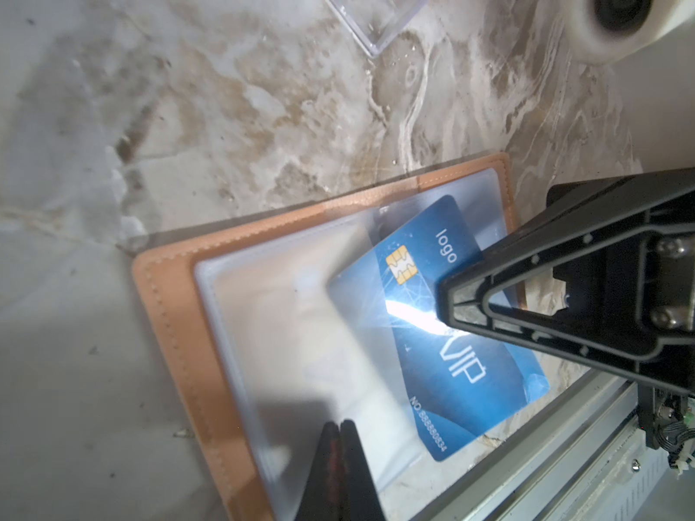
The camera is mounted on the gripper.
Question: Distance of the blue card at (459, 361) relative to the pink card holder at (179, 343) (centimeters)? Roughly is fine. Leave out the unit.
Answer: 10

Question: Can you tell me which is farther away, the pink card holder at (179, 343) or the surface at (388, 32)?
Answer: surface at (388, 32)

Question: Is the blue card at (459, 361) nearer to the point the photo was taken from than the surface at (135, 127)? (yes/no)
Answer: no

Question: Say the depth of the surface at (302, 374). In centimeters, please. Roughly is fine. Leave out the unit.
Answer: 10

